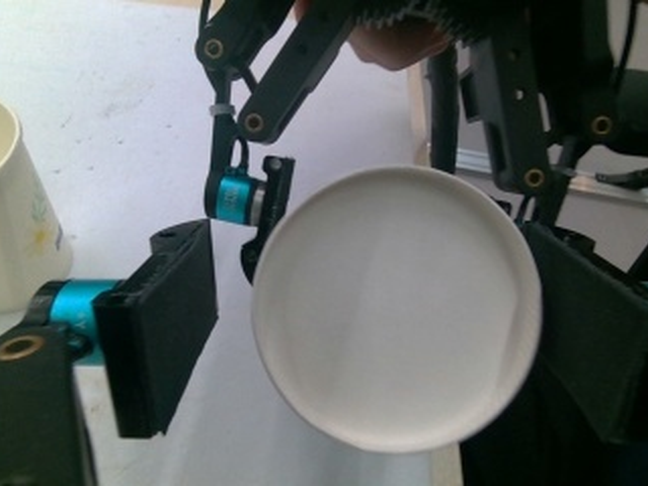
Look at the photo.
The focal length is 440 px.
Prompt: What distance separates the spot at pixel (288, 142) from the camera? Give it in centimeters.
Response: 30.1 cm

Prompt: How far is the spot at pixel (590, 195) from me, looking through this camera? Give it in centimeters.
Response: 115.2 cm

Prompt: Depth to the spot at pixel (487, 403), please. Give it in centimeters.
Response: 8.4 cm

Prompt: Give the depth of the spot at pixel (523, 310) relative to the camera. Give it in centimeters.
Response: 8.7 cm

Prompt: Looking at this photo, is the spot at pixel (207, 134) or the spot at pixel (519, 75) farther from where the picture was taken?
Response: The spot at pixel (207, 134)

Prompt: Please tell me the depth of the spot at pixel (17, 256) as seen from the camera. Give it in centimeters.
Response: 18.7 cm

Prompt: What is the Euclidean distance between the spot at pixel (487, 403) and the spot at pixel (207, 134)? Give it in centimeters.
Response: 26.5 cm

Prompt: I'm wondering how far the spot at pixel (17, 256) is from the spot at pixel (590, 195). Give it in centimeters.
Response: 128.2 cm

